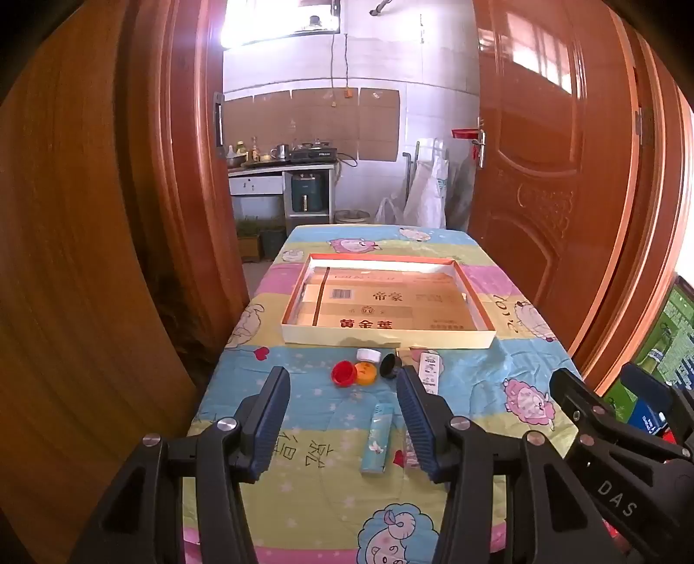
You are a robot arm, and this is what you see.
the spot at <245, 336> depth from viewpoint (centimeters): 36.7
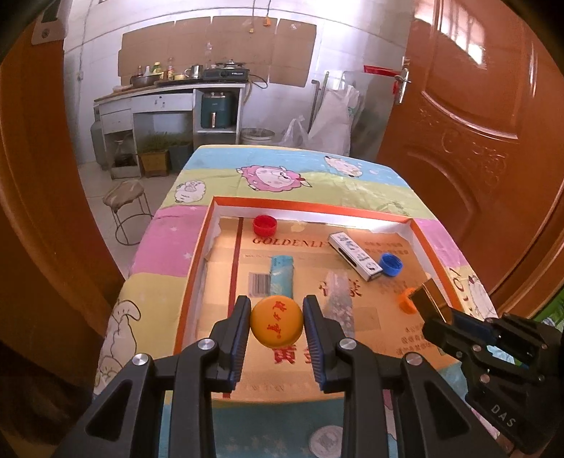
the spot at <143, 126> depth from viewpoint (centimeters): 140.6
